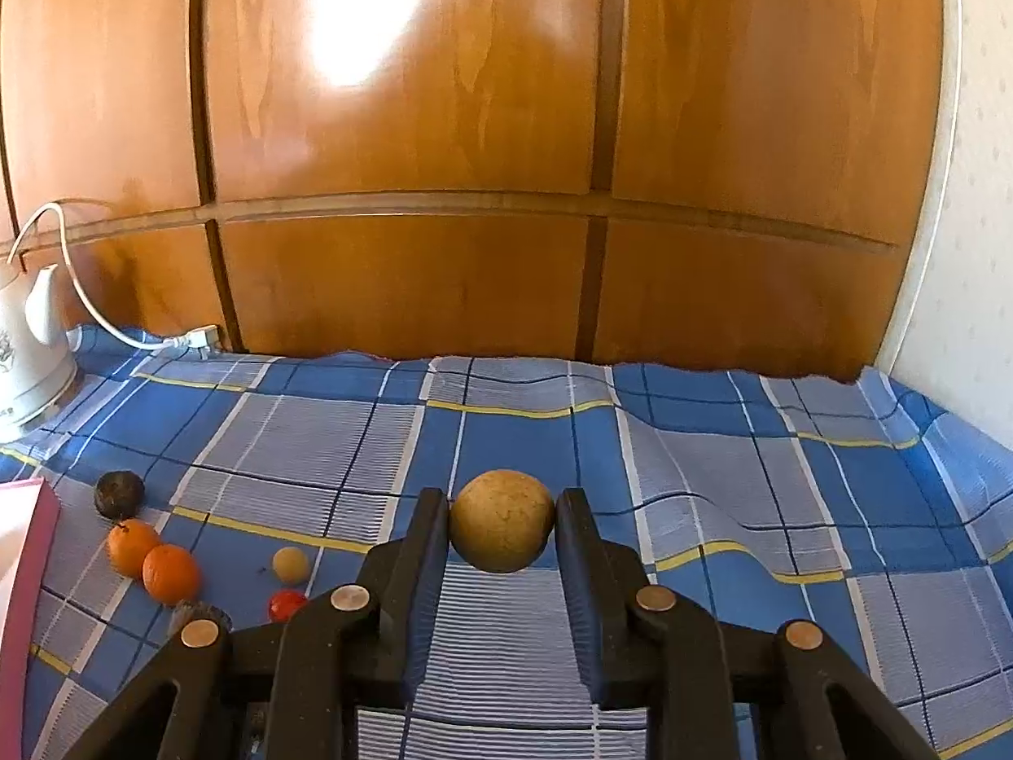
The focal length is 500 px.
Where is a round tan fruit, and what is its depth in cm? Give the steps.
Location: (500, 518)
Edges: (502, 470), (502, 572)
Apparent size = 572 - 470 = 102 px
Physical size ≈ 2.5 cm
Depth = focal length · physical size / apparent size = 500 · 2.5 / 102 = 12.3 cm
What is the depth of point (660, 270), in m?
0.466
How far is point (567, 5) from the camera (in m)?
0.338
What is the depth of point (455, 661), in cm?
24.1
